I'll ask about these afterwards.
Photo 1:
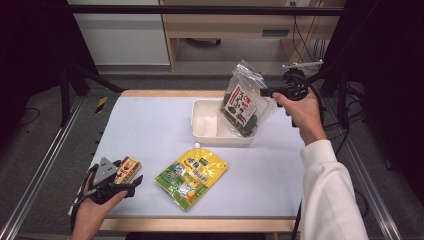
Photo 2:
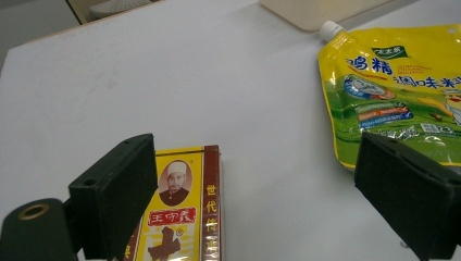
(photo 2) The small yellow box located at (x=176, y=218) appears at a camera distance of 140 millimetres.
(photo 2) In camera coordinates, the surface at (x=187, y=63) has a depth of 280 millimetres.
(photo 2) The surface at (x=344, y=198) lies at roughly 161 millimetres from the camera.
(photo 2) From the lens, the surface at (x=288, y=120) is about 210 millimetres away.
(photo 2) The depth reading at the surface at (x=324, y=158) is 182 millimetres.
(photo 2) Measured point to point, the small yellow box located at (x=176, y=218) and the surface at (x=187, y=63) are 193 millimetres apart.
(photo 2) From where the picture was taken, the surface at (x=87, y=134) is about 222 millimetres away.
